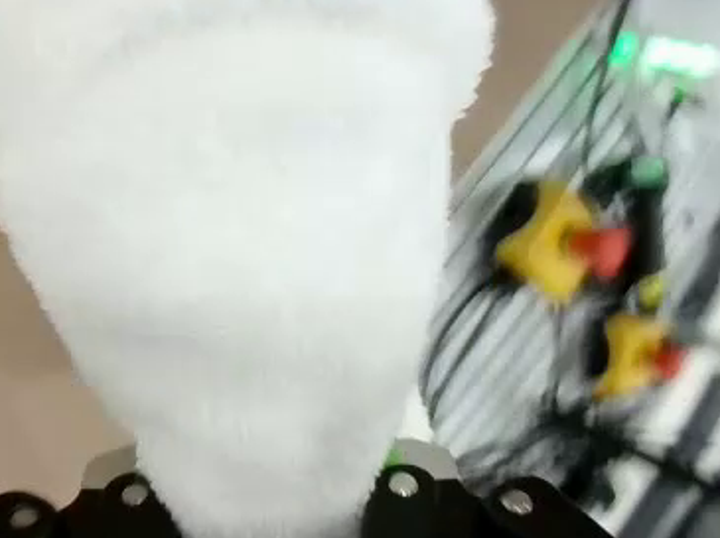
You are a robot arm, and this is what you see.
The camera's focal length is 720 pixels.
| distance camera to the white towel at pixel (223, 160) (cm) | 7.9 |
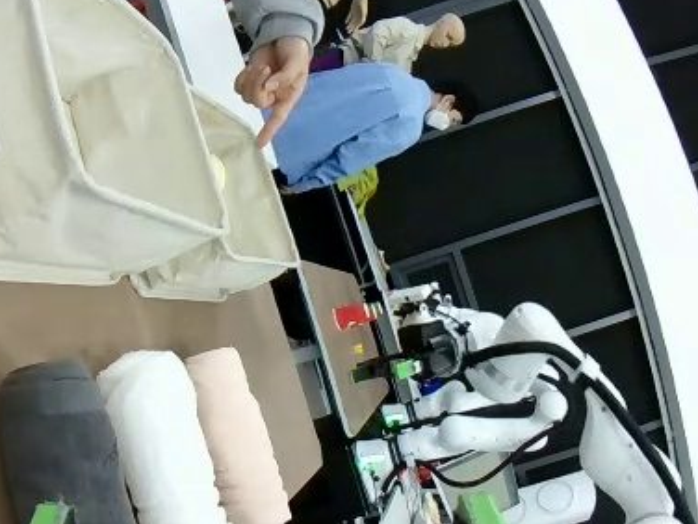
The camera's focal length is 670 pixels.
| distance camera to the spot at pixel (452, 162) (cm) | 466.1 |
